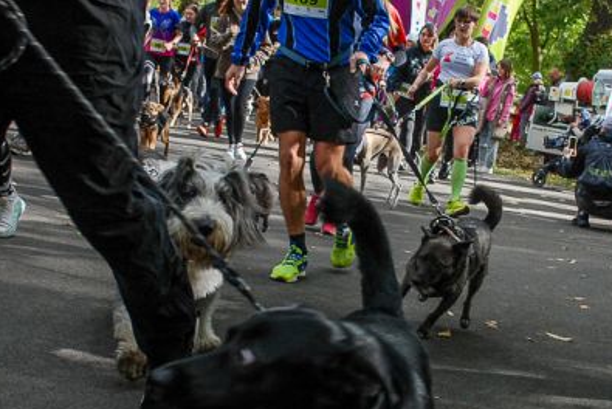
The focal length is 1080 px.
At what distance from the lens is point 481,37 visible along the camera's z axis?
17.7m

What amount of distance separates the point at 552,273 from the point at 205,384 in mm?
7017

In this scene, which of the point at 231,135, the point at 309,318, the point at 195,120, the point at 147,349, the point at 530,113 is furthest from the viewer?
the point at 530,113

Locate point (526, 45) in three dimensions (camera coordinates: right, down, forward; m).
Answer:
(10.42, -7.50, 51.08)

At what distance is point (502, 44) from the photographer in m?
18.4

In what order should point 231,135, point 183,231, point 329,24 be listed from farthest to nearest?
point 231,135 → point 329,24 → point 183,231

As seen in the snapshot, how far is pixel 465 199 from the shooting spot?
45.4 ft

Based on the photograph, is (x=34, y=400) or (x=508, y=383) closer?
(x=34, y=400)

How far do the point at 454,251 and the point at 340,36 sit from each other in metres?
1.63

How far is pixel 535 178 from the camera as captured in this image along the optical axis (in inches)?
794

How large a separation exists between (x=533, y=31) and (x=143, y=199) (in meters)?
36.0

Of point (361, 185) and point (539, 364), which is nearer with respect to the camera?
point (539, 364)

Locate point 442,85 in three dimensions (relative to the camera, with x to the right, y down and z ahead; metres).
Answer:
(1.65, -1.43, 13.05)

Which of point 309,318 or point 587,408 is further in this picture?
point 587,408

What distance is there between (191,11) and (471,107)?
730 cm

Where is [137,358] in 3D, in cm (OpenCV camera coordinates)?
(-68, 62, 438)

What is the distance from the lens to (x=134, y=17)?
3.15m

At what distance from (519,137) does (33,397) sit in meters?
26.4

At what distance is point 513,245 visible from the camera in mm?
10253

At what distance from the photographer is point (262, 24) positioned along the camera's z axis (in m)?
7.41

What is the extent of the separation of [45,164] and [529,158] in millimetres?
23806

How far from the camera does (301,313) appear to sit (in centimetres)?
224

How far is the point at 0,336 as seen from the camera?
189 inches
